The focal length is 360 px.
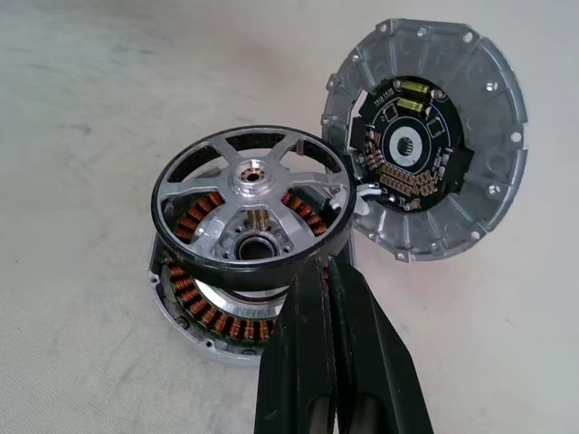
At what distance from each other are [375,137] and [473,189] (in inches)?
1.83

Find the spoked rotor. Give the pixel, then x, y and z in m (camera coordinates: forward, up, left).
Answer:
(252, 203), at (0.126, 0.004, 0.011)

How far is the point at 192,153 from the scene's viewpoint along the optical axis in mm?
138

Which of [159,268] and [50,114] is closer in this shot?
[159,268]

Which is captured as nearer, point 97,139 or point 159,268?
point 159,268

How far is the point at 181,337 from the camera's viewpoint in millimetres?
158

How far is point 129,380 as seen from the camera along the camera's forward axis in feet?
0.48

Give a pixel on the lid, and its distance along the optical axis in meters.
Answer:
[423,136], 0.134 meters

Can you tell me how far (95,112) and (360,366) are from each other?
21.4 centimetres

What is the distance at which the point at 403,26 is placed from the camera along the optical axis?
12.2 cm

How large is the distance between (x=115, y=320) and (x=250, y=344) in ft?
0.20

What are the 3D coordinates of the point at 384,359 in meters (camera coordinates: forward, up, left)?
(0.064, -0.026, -0.018)

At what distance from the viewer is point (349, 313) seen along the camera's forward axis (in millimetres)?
73

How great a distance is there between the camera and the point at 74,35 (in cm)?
24.3

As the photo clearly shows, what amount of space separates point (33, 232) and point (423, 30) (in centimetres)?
18.6

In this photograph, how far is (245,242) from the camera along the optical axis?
0.426 feet

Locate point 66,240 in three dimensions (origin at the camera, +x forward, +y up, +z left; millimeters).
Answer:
(169, -12, 104)

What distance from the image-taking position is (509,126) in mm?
106

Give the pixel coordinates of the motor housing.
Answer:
(204, 316)
